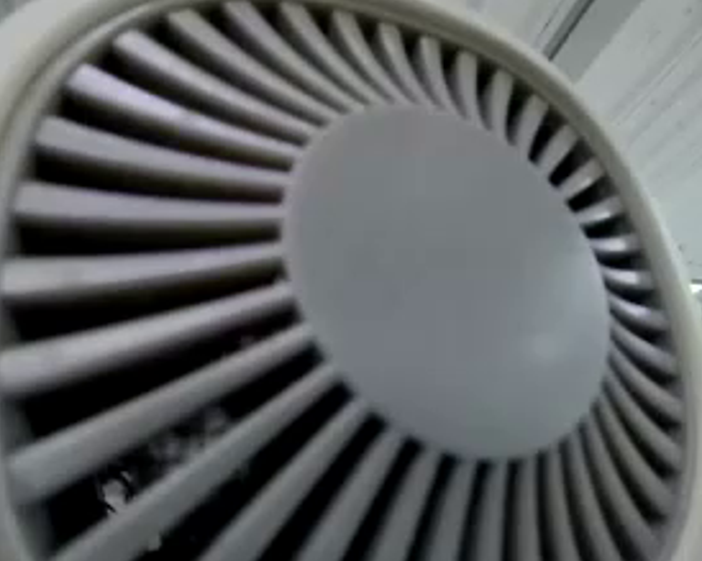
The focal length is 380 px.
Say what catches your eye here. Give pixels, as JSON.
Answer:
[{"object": "hair dryer", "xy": [331, 375]}]

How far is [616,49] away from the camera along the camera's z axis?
1.34 m

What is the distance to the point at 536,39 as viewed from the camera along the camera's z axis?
4.512 feet

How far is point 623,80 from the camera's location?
1.47m

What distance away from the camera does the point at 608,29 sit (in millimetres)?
1256

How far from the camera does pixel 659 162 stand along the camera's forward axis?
6.267 feet

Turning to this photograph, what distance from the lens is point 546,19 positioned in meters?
1.28
